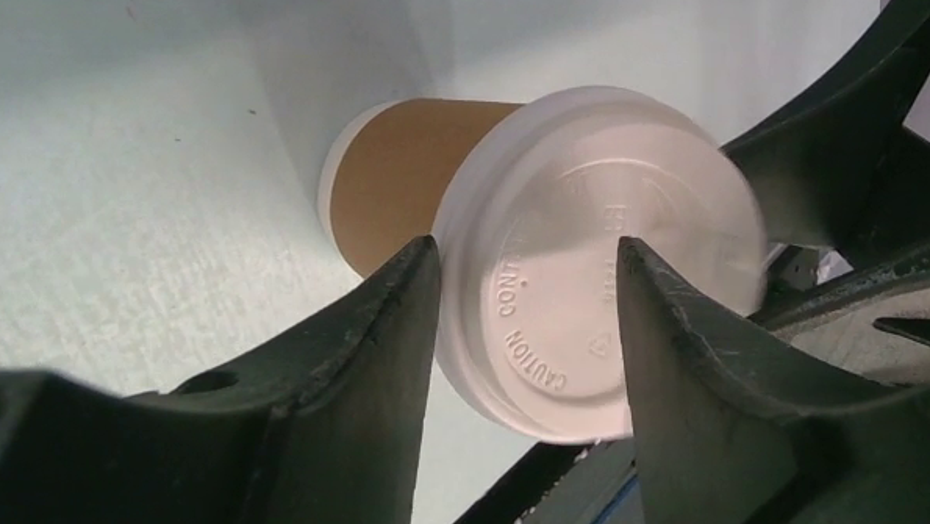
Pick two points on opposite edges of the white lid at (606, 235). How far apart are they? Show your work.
Actual size ≈ 8.3 cm
Endpoints: (455, 386), (707, 136)
Apparent size = √((707 - 455)² + (386 - 136)²) = 355 px
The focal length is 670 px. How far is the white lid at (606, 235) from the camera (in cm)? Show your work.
Distance from the camera = focal length · actual size / apparent size = 670 · 8.3 / 355 = 15.7 cm
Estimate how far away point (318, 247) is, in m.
0.223
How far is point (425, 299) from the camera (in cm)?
12.4
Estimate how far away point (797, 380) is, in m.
0.071
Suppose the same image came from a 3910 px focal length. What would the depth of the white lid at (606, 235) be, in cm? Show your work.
Distance from the camera = focal length · actual size / apparent size = 3910 · 8.3 / 355 = 91.4 cm
